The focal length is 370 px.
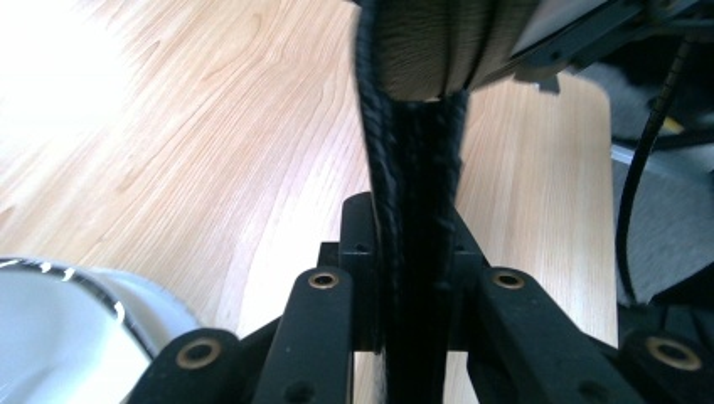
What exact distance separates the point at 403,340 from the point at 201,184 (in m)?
0.22

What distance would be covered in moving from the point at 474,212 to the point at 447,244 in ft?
0.70

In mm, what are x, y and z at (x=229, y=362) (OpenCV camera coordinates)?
(-20, 25, 57)

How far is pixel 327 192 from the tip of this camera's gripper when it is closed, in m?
0.16

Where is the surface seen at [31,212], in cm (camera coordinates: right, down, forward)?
(-21.2, 0.7, 23.5)

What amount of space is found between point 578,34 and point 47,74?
363 mm

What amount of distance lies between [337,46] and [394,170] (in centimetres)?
30.2

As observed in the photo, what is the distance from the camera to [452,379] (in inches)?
8.72

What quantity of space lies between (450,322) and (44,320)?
0.20m

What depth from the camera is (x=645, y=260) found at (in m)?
1.01

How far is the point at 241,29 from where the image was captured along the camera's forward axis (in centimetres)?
34.0

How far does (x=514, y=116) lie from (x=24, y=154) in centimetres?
38.6

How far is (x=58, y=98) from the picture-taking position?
0.913 ft

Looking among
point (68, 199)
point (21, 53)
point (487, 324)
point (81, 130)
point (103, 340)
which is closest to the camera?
point (487, 324)

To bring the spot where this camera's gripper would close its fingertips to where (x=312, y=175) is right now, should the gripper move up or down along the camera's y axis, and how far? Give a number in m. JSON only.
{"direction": "up", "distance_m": 0.027}

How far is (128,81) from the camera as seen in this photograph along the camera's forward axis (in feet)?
0.97

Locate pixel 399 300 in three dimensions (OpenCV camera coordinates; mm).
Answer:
(9, 21, 79)

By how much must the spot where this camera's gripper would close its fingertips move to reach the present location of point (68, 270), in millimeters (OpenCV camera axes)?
(-118, 18, 22)

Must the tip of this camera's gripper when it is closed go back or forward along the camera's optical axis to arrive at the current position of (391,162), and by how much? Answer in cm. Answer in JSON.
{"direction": "back", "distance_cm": 3.3}

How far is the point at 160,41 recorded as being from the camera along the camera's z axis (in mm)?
319

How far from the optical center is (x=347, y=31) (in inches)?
14.11

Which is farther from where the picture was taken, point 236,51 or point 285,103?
point 236,51

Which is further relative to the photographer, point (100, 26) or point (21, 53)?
point (100, 26)

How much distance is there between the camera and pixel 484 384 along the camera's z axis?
0.232ft

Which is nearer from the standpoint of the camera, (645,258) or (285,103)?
(285,103)

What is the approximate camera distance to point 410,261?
80 millimetres

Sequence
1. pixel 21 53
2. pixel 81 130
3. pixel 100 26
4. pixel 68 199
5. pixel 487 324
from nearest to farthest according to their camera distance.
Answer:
pixel 487 324 → pixel 68 199 → pixel 81 130 → pixel 21 53 → pixel 100 26
